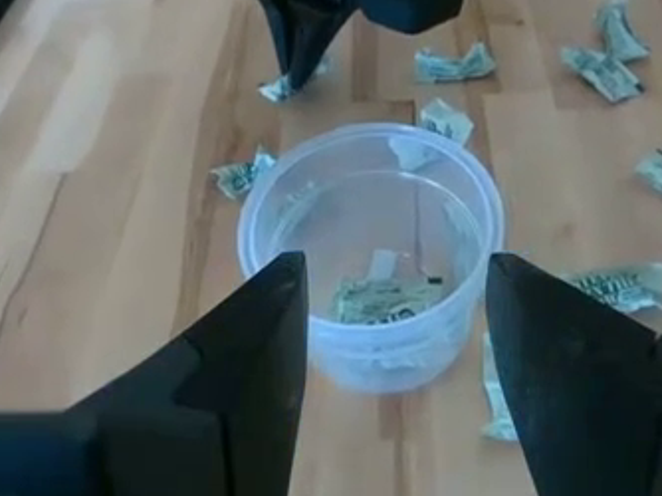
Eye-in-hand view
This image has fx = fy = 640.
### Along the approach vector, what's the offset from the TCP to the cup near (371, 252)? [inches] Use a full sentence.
Only counting the approach direction, the cup near (371, 252) is forward of the fingertip plane by 8 in.

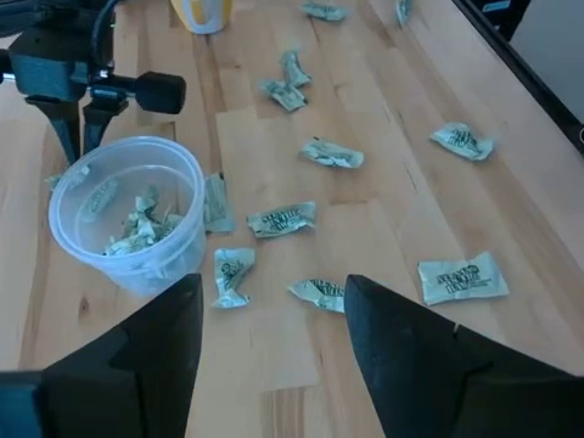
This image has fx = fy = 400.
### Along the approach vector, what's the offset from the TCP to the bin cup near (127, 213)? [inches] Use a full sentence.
Only counting the approach direction, the bin cup near (127, 213) is forward of the fingertip plane by 8 in.

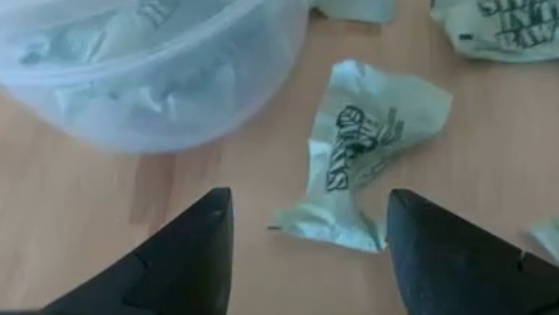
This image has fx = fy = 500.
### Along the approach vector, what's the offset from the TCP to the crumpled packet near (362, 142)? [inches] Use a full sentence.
Only counting the approach direction, the crumpled packet near (362, 142) is forward of the fingertip plane by 1 in.

